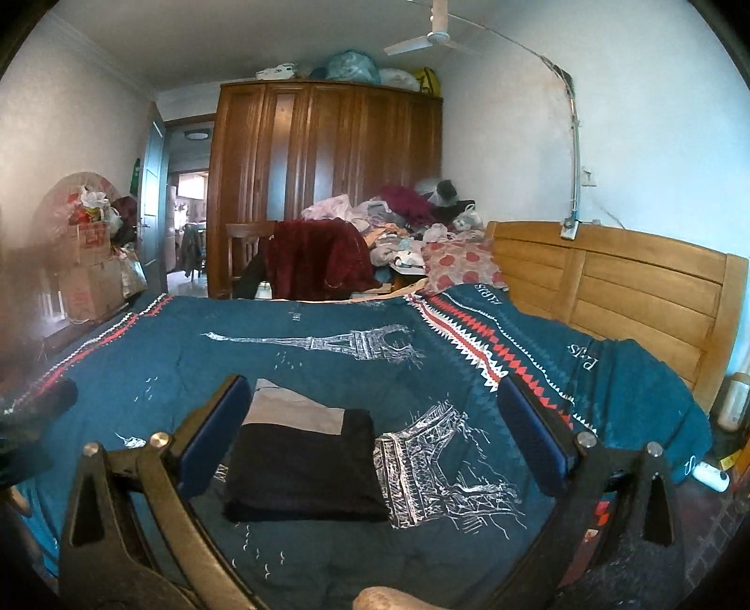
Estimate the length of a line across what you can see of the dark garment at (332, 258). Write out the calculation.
Actual size ≈ 68.7 cm
Edges: (265, 262), (369, 257)
Apparent size = √((369 - 265)² + (262 - 257)²) = 104 px
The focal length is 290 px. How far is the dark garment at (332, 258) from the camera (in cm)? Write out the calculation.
Distance from the camera = focal length · actual size / apparent size = 290 · 68.7 / 104 = 191.6 cm
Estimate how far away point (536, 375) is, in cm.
67.7
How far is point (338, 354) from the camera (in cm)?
93.8
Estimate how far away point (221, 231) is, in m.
2.164
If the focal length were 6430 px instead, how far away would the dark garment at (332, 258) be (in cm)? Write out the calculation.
Distance from the camera = focal length · actual size / apparent size = 6430 · 68.7 / 104 = 4247.5 cm
